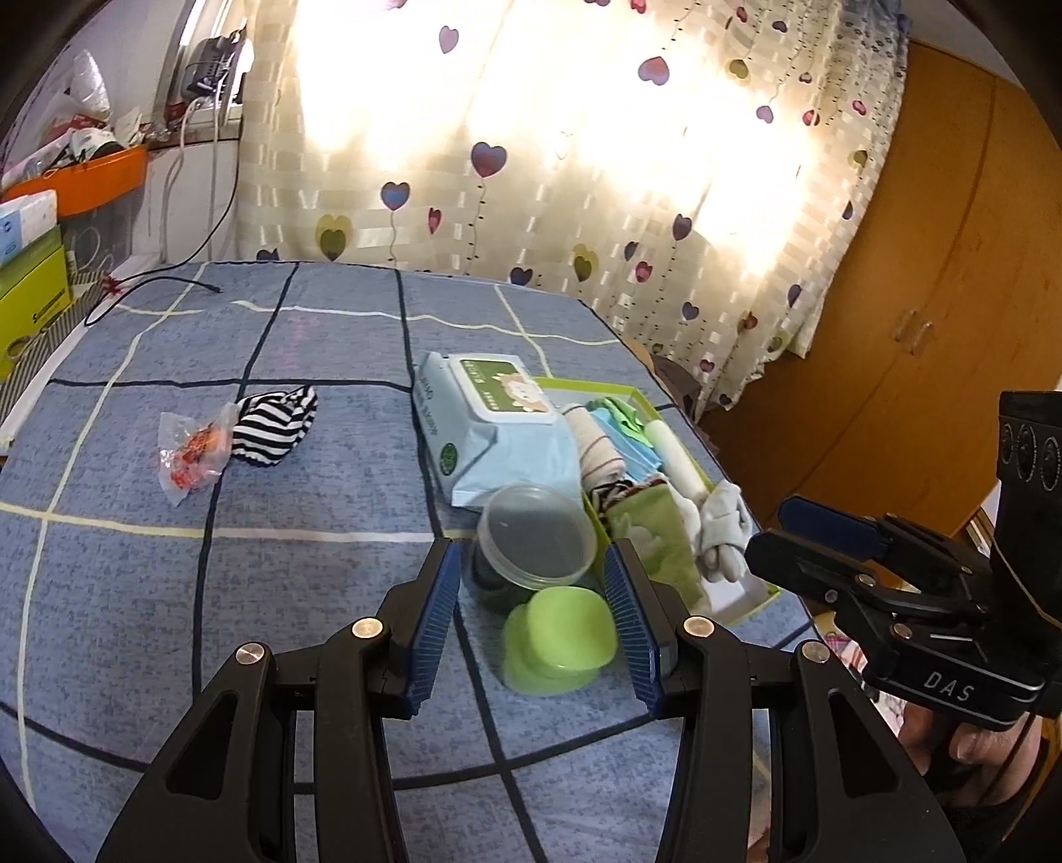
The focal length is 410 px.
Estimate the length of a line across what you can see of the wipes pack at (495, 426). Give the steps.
Actual size ≈ 11.1 cm
Edges: (424, 433), (564, 421)
Size in the image = √((564 - 424)² + (433 - 421)²) = 141 px
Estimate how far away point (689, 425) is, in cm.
49.0
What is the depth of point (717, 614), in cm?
29.6
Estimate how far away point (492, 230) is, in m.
0.665
